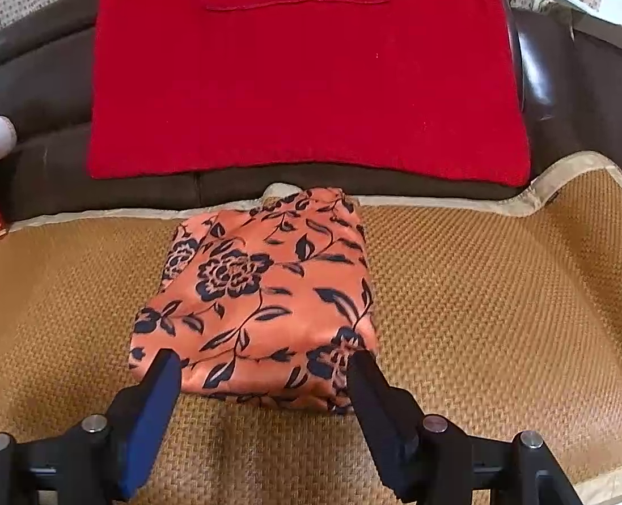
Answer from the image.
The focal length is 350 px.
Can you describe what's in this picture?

A folded orange cloth with a dark floral pattern lies on a tan woven mat between two dark gripper fingers, with a red cloth draped over a dark brown surface behind it.

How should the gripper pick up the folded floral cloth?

Pinch it gently through all its layers and lift slowly so it stays folded.

Depth-wise, the woven mat seen at 508,316 or the red blanket seen at 304,61: which comes first? Return JSON.

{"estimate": "woven mat"}

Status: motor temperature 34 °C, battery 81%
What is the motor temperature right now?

It's 34 °C.

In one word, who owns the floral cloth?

Unknown

Find the distance between the orange floral garment seen at 259,293 and the camera. Give it in mm. Roughly is fine. Return JSON.

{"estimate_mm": 324}

